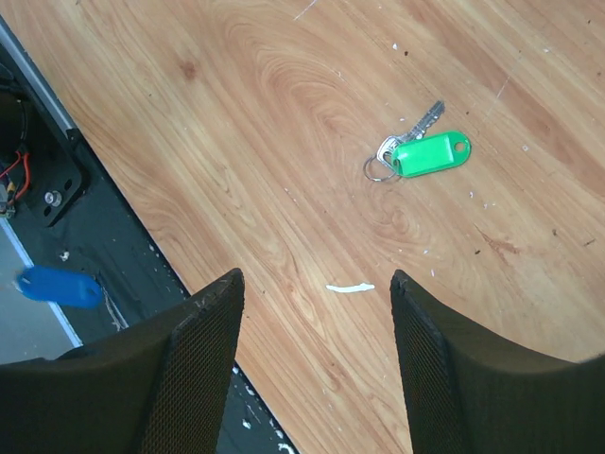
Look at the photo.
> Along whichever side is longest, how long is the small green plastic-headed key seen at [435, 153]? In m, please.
0.049 meters
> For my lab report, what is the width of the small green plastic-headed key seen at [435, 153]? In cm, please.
2.1 centimeters
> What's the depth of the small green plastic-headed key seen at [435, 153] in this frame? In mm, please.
252 millimeters
